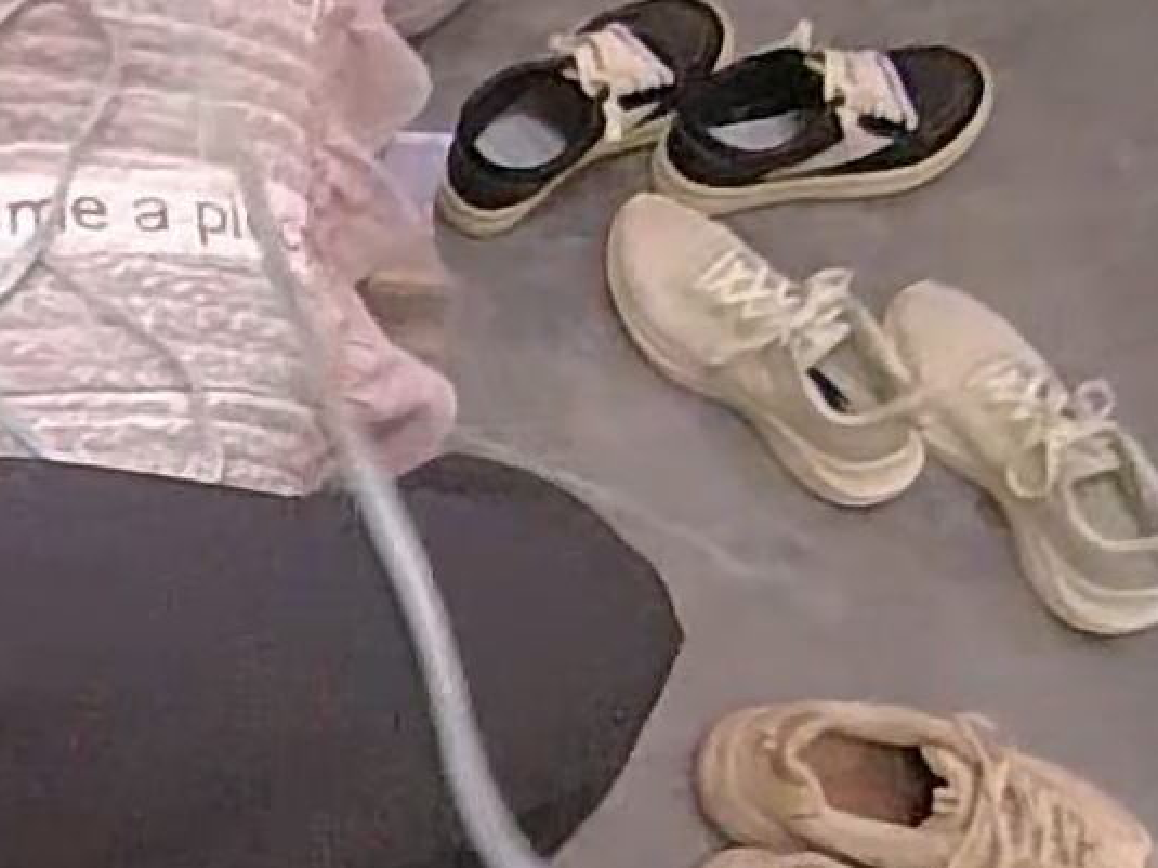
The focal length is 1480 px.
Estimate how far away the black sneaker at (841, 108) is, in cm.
103.9
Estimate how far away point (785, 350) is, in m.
0.91
